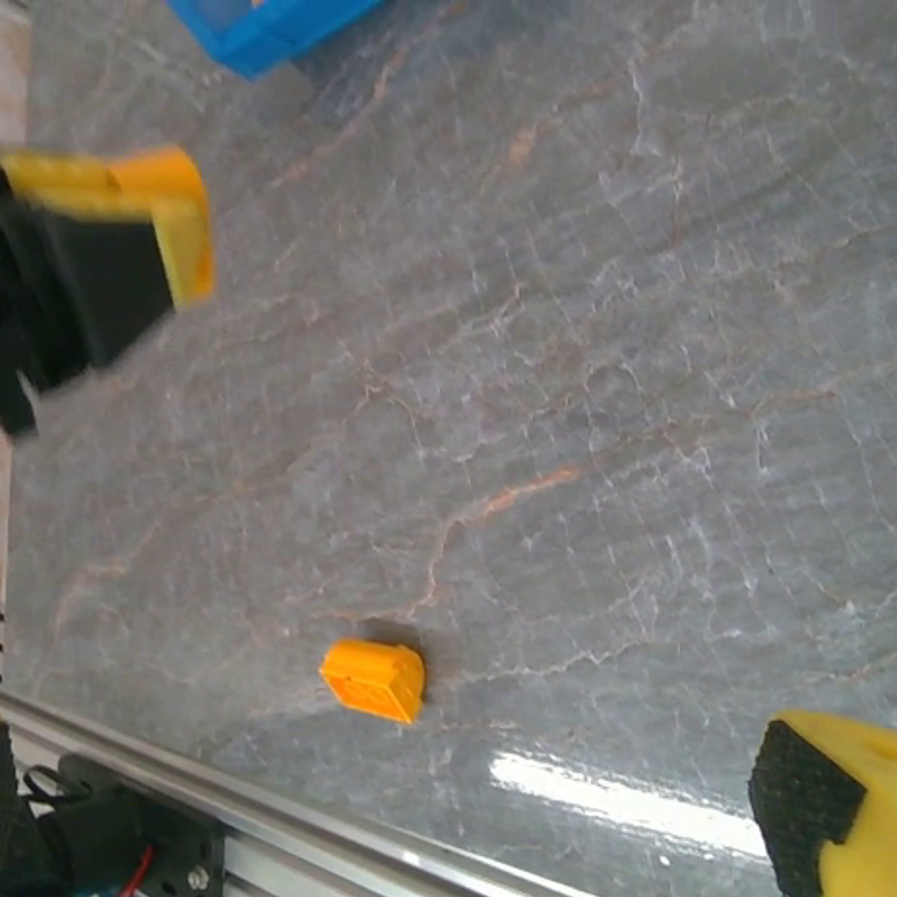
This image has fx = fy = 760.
Along the tool's pointing axis, how far past the tip is the blue bin seen at (248, 37) (inches)? Format: JSON
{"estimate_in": 16.9}
From the hand camera, give the blue bin seen at (248, 37)'s vertical offset from the gripper centerline. Report lengths in inches. Format: JSON Positive means up.
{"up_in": 4.0}
Lateral shift needed to align the end effector with the blue bin seen at (248, 37) (inches)? Format: JSON Count left as positive.
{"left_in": 3.0}
